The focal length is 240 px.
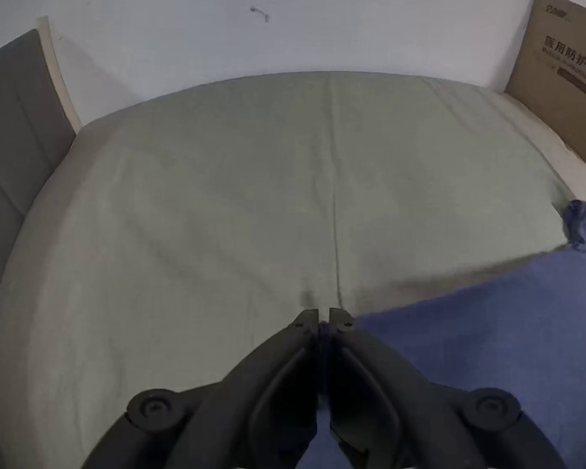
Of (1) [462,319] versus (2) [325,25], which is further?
(2) [325,25]

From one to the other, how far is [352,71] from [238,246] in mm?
575

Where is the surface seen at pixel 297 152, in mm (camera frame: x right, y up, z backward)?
(5, 108, -305)

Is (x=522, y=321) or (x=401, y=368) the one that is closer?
(x=401, y=368)

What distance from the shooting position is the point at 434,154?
29.7 cm

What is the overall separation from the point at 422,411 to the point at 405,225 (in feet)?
0.694

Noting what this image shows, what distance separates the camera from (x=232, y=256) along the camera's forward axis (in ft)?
0.725

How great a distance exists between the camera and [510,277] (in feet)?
0.568

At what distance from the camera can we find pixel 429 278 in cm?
19.3

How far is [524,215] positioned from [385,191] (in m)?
0.215

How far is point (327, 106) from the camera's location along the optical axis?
15.21 inches

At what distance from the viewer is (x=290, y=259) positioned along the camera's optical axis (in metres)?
0.216

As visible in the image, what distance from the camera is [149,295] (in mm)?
201

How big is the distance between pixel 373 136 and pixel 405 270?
0.728 ft

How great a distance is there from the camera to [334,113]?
1.207 feet

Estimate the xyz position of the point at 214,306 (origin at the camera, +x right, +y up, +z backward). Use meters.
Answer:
(-0.068, -0.062, -0.194)

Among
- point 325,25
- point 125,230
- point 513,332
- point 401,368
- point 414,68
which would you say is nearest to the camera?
point 401,368

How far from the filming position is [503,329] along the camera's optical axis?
0.150 metres

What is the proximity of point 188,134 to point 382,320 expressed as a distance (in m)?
0.387

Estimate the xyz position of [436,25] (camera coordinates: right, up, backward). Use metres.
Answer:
(0.381, 0.582, -0.401)

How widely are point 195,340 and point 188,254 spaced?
84 mm

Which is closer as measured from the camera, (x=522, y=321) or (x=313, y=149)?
(x=522, y=321)

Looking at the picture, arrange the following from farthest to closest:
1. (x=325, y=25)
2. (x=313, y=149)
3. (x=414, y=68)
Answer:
(x=414, y=68) → (x=325, y=25) → (x=313, y=149)
